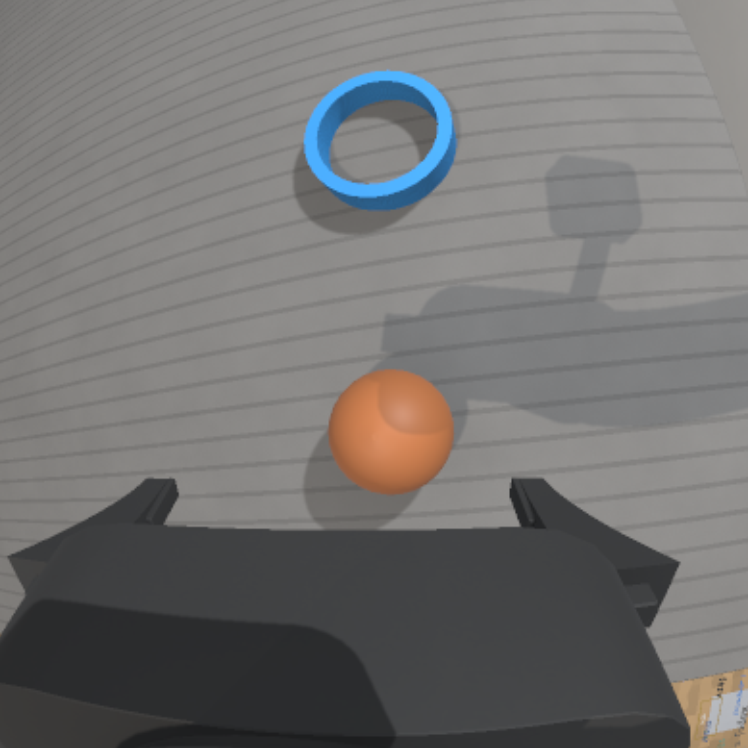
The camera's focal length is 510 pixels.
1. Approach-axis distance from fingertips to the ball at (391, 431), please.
10.2cm
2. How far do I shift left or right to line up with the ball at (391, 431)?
right 1.6cm
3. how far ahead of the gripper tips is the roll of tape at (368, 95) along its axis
24.6cm
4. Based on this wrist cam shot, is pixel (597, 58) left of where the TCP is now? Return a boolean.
false
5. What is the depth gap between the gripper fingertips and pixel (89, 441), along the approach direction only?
21.3cm
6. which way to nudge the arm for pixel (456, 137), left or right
right
